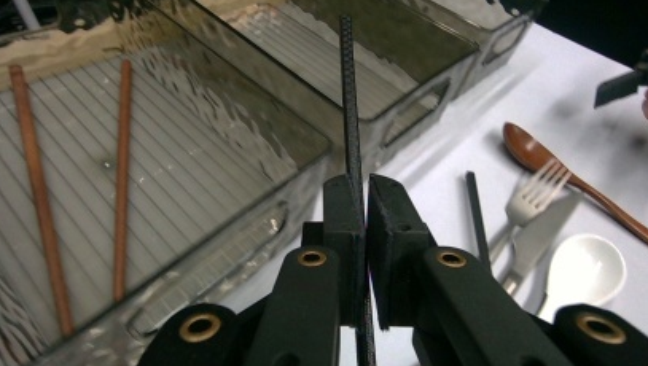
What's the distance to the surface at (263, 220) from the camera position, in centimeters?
It's roughly 16.7cm from the lens.
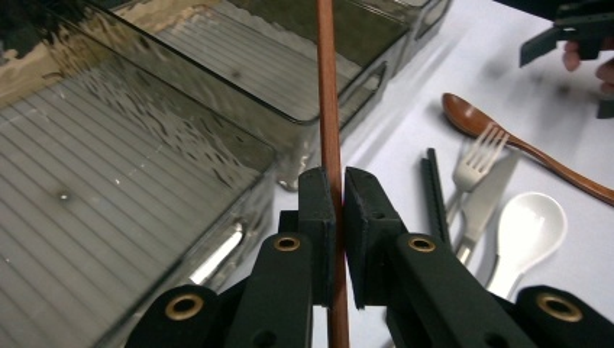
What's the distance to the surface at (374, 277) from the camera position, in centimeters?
It's roughly 8.0cm from the lens.
